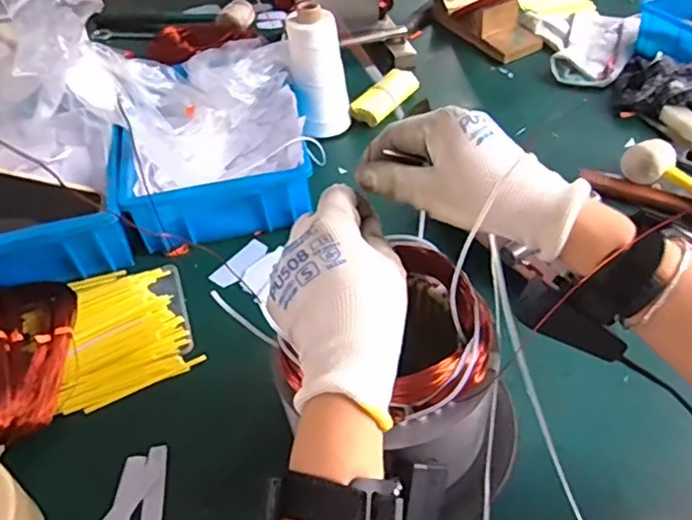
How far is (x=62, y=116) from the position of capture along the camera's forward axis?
65.6 cm

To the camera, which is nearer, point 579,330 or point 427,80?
point 579,330

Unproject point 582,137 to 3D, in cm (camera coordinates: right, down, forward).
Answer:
(32.9, -17.1, 77.6)

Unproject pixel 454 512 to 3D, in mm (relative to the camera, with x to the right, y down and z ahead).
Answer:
(84, 191, 447)

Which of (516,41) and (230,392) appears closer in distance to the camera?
(230,392)

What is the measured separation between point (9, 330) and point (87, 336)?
0.065 metres

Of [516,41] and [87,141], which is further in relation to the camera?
[516,41]

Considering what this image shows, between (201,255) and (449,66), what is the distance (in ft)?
1.735

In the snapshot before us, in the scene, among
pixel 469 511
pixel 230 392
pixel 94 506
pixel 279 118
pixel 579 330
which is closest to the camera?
pixel 579 330

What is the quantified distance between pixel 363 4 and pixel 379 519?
2.519ft

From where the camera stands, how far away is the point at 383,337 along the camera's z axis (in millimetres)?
330

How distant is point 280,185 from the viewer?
2.129 ft

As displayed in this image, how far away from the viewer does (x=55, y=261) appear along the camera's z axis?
0.639m

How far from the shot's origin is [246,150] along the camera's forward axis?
69.8cm

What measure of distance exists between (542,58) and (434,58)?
0.178 m

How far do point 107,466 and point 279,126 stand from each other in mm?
389

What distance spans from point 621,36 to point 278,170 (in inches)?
26.40

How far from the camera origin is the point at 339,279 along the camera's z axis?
33.2 cm

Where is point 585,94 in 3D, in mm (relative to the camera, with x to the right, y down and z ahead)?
(358, -248, 830)

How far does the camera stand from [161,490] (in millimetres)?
509

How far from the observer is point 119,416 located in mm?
560

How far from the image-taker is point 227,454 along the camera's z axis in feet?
1.719

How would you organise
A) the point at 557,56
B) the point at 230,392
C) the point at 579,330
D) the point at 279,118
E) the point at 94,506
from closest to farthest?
the point at 579,330 → the point at 94,506 → the point at 230,392 → the point at 279,118 → the point at 557,56
